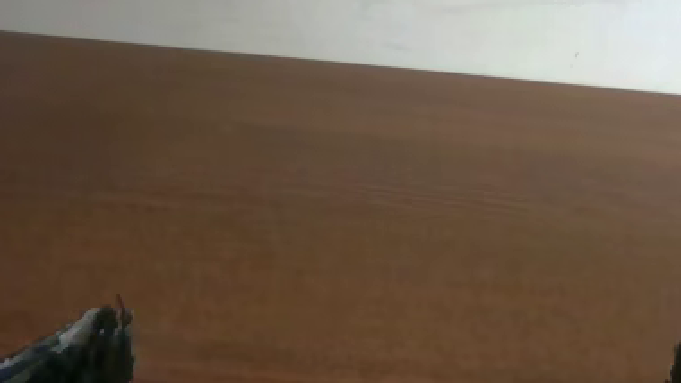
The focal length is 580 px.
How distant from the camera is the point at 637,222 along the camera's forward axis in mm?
397

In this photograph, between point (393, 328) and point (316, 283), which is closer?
point (393, 328)

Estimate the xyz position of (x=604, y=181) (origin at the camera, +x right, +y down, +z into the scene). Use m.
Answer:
(0.209, -0.007, 0.440)

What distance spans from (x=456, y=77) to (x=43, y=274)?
409mm

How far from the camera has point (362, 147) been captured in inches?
18.83

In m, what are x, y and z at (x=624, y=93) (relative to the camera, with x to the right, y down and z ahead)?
(0.296, -0.101, 0.570)

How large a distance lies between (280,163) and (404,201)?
10.3cm

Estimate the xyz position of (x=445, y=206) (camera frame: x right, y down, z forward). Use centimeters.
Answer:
(7.6, 1.1, 41.4)

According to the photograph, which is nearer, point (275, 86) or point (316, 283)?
point (316, 283)

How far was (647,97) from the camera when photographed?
56.3 cm

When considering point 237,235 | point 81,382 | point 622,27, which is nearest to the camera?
point 81,382

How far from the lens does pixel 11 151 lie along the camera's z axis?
0.470m

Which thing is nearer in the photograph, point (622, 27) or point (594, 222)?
point (594, 222)

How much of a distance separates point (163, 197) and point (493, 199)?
0.233 metres

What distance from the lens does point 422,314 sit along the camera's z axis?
0.331 metres

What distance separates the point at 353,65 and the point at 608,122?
0.266 metres

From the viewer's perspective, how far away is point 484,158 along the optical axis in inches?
18.36

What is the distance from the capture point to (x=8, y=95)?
21.47 inches

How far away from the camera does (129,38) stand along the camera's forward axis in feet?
2.136

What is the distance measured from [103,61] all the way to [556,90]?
0.464 meters

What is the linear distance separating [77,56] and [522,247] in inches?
19.41

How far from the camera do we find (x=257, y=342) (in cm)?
31.7

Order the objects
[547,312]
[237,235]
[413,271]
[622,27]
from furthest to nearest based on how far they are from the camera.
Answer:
1. [622,27]
2. [237,235]
3. [413,271]
4. [547,312]
